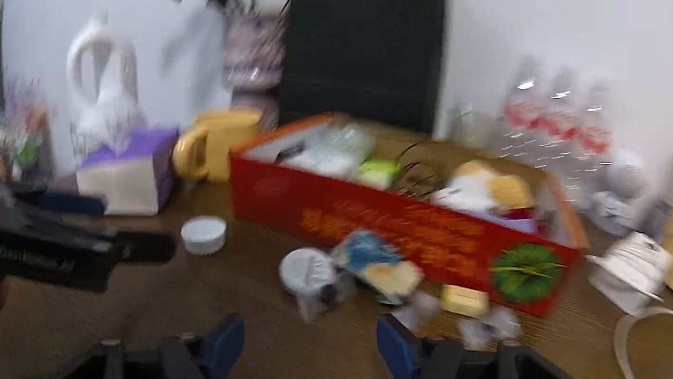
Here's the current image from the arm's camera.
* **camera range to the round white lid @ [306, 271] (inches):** 10.3
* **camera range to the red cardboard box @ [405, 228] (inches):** 10.6
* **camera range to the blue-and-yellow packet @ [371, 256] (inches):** 10.4
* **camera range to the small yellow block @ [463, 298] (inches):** 9.7
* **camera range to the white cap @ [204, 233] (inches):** 11.6
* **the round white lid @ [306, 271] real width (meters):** 0.041
